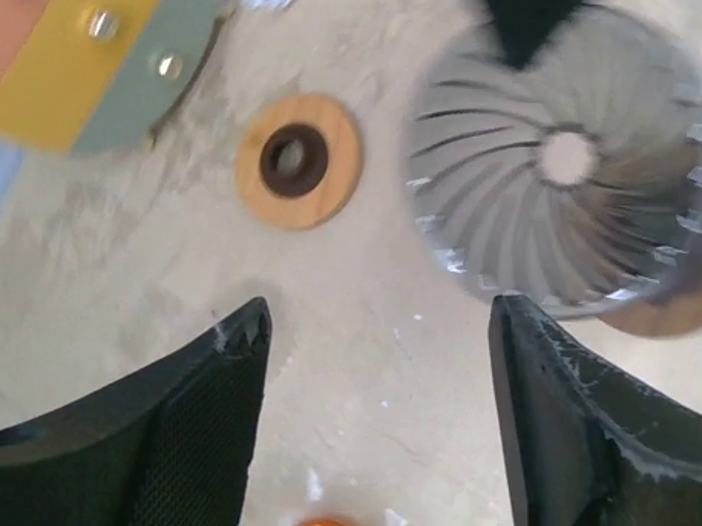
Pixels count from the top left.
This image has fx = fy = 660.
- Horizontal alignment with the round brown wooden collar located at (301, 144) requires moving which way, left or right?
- The answer is left.
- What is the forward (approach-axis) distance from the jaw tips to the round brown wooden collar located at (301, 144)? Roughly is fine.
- 34 centimeters from the fingertips.
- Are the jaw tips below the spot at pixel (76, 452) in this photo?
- No.
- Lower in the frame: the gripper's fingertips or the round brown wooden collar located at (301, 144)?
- The gripper's fingertips are lower in the frame.
